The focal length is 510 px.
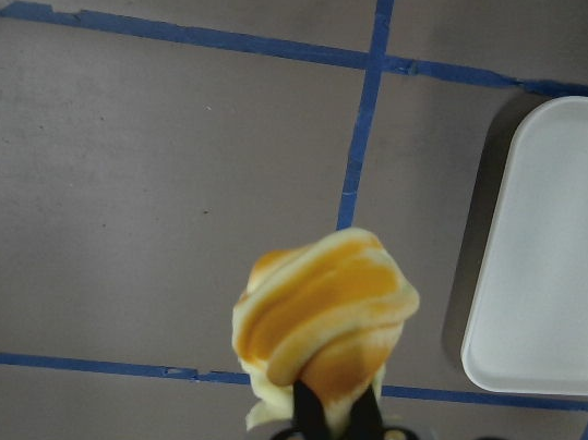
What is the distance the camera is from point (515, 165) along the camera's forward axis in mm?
328

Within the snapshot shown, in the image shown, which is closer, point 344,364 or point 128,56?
point 344,364

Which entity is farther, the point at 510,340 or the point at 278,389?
the point at 510,340

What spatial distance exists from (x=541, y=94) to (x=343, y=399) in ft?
0.87

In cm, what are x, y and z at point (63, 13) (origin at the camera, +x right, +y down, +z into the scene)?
(-13.0, -11.7, 28.5)

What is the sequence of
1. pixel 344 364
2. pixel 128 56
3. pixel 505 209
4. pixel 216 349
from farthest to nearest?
1. pixel 216 349
2. pixel 505 209
3. pixel 128 56
4. pixel 344 364

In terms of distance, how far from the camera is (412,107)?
315mm

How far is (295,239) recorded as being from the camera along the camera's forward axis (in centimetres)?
34.2

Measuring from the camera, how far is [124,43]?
11.53 inches

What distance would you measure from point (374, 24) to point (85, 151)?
0.19 meters

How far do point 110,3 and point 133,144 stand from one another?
81mm

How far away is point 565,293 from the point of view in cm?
36.6

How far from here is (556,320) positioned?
0.37 m

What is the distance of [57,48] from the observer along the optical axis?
29.2 centimetres

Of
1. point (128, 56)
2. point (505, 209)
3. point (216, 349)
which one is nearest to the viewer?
point (128, 56)

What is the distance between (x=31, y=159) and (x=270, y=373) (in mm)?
248

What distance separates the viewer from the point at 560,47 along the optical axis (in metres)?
0.31

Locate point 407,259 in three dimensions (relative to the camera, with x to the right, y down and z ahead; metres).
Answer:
(0.079, 0.028, 0.352)

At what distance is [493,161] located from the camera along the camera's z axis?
1.085 feet

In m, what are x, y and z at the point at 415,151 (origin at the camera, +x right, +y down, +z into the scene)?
(0.078, -0.044, 0.325)

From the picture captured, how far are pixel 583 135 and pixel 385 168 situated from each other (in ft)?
0.42

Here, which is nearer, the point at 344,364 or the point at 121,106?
the point at 344,364

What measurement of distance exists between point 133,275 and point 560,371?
326 mm
